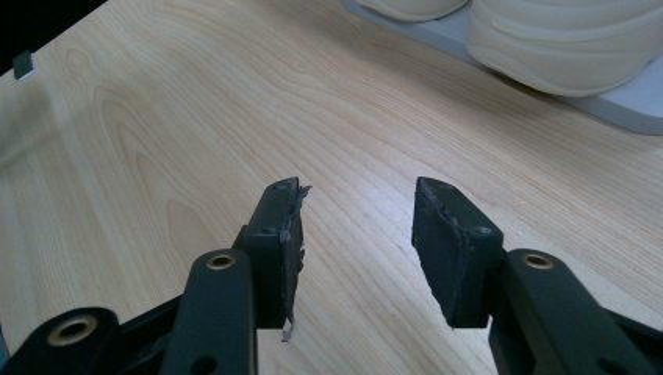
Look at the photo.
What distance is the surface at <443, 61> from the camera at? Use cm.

About 21.9 cm

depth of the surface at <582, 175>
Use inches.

About 6.4 in

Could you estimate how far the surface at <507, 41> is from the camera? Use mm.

About 157 mm

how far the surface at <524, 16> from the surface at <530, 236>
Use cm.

About 9.7 cm

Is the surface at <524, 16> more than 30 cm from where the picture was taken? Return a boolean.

False

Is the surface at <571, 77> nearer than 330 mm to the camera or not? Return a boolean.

True

